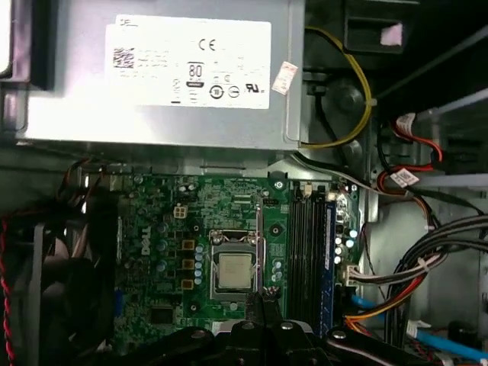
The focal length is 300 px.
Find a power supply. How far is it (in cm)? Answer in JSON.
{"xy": [176, 69], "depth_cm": 14.3}
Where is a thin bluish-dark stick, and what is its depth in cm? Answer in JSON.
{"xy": [328, 247], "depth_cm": 27.0}
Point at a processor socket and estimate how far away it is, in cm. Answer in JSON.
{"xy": [234, 270], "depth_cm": 28.0}
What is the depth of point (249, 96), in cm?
14.4
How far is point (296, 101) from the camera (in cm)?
14.5
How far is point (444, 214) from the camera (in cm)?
24.7
